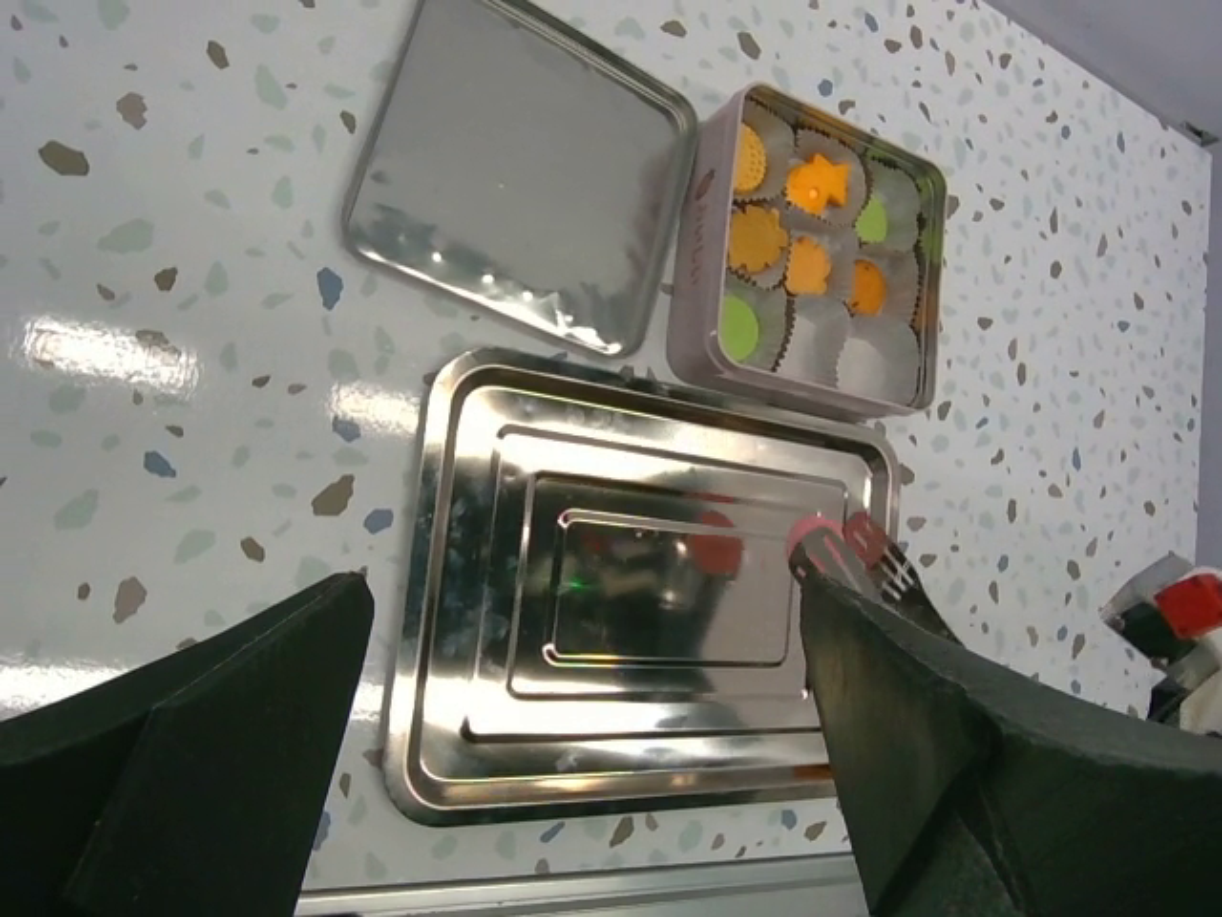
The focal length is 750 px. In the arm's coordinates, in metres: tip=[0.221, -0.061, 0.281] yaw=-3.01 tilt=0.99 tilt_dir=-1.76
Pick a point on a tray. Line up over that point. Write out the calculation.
Tray: pixel (600, 654)
Where the gripper would land: (376, 547)
Offset right in the image: about 0.131 m
Offset up in the image: about -0.065 m
Image right, in the arm's axes = (cos(yaw), sin(yaw)) = (cos(-3.01), sin(-3.01)) = (-0.991, -0.131)
Image up, in the arm's axes = (-sin(yaw), cos(yaw)) = (0.131, -0.991)
Move = offset right * image right + offset up * image up = 0.131 * (-0.991, -0.131) + (-0.065) * (0.131, -0.991) = (-0.138, 0.047) m
Goal = tip + move = (0.221, -0.061) + (-0.138, 0.047) = (0.083, -0.014) m
Distance to move = sqrt((-0.138)^2 + 0.047^2) = 0.146 m
Already lined up (within 0.02 m)? 0.146 >= 0.02, so no
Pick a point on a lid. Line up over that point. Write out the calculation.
Lid: pixel (524, 170)
Where the gripper would land: (376, 547)
Offset right in the image: about 0.078 m
Offset up in the image: about 0.220 m
Image right, in the arm's axes = (cos(yaw), sin(yaw)) = (cos(-3.01), sin(-3.01)) = (-0.991, -0.131)
Image up, in the arm's axes = (-sin(yaw), cos(yaw)) = (0.131, -0.991)
Move = offset right * image right + offset up * image up = 0.078 * (-0.991, -0.131) + 0.220 * (0.131, -0.991) = (-0.048, -0.228) m
Goal = tip + move = (0.221, -0.061) + (-0.048, -0.228) = (0.173, -0.289) m
Distance to move = sqrt((-0.048)^2 + (-0.228)^2) = 0.233 m
Already lined up (within 0.02 m)? 0.233 >= 0.02, so no
